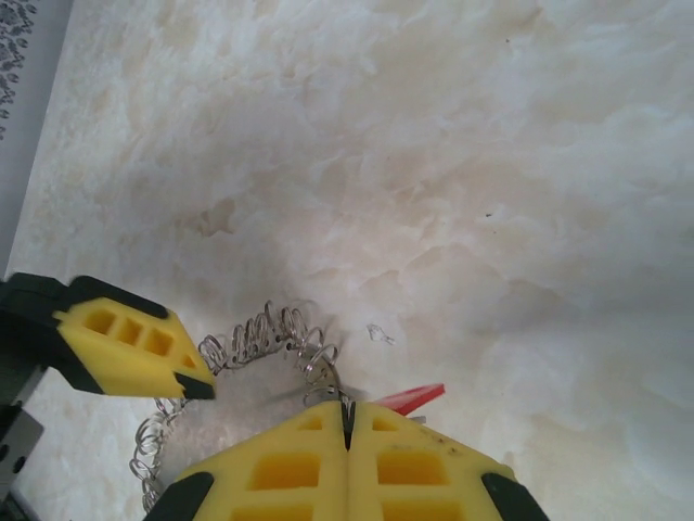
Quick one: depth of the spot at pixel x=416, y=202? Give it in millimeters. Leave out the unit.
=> 201
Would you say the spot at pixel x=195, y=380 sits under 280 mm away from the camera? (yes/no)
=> yes
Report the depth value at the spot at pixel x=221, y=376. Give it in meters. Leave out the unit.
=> 0.265
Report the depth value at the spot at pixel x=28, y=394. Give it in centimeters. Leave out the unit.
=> 18.2
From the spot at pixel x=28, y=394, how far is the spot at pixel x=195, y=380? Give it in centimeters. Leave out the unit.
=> 7.7
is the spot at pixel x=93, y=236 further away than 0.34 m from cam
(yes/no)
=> yes
